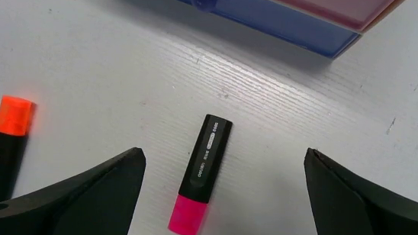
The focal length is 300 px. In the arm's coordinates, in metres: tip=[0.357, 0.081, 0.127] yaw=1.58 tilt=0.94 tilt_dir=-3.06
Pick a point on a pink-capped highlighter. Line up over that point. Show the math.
Pink-capped highlighter: at (201, 175)
Where the gripper would land: (241, 148)
Error right in the image ≈ -0.032 m
Error up in the image ≈ -0.022 m
Image right, in the arm's axes = (cos(yaw), sin(yaw)) = (cos(1.58), sin(1.58)) = (-0.009, 1.000)
Image up, in the arm's axes = (-sin(yaw), cos(yaw)) = (-1.000, -0.009)
Move = error right × image right + error up × image up = -0.032 × (-0.009, 1.000) + (-0.022) × (-1.000, -0.009) = (0.022, -0.032) m
Goal = tip + move = (0.357, 0.081) + (0.022, -0.032) = (0.379, 0.049) m
Length of the move = √(0.022² + (-0.032)²) = 0.039 m
Lined up before moving (within 0.02 m)? 0.039 ≥ 0.02, so no
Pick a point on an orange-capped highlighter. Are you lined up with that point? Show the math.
Orange-capped highlighter: at (9, 135)
Where the gripper would land: (241, 148)
Error right in the image ≈ -0.209 m
Error up in the image ≈ 0.009 m
Image right, in the arm's axes = (cos(yaw), sin(yaw)) = (cos(1.58), sin(1.58)) = (-0.009, 1.000)
Image up, in the arm's axes = (-sin(yaw), cos(yaw)) = (-1.000, -0.009)
Move = error right × image right + error up × image up = -0.209 × (-0.009, 1.000) + 0.009 × (-1.000, -0.009) = (-0.007, -0.209) m
Goal = tip + move = (0.357, 0.081) + (-0.007, -0.209) = (0.350, -0.128) m
Length of the move = √((-0.007)² + (-0.209)²) = 0.209 m
Lined up (within 0.02 m)? 0.209 ≥ 0.02, so no
